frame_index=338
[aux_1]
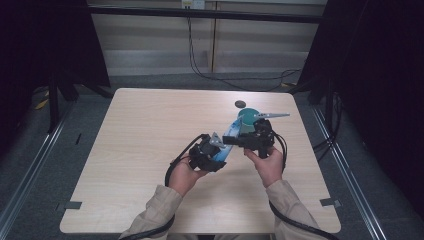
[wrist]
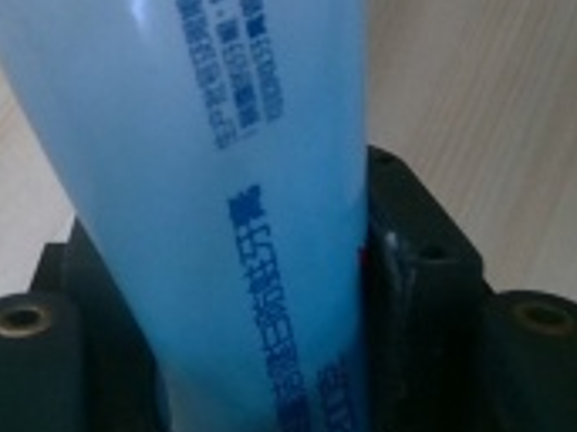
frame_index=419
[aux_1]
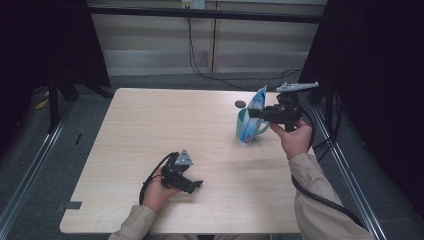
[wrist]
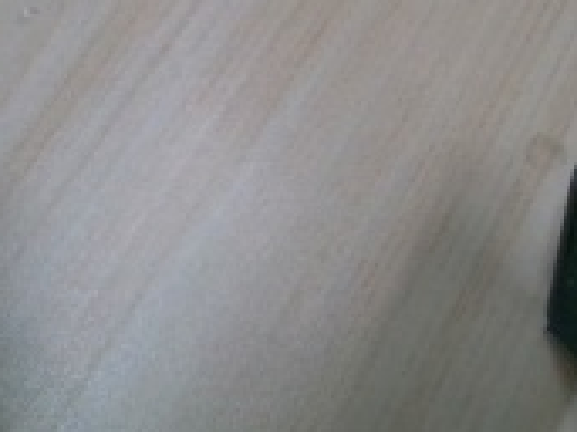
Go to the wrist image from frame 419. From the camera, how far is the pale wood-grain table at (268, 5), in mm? ~126 mm
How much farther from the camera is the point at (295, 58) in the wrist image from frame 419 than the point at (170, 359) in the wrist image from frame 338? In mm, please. 44 mm
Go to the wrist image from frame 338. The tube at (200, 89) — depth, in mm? ~62 mm
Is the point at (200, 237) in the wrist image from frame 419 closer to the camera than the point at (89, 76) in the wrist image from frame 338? no
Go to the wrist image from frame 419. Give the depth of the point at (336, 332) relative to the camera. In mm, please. ~107 mm
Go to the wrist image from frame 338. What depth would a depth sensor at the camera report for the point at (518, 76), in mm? ~206 mm
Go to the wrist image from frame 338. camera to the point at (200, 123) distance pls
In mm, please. ~64 mm
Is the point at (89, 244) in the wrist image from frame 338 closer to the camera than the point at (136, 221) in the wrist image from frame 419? yes
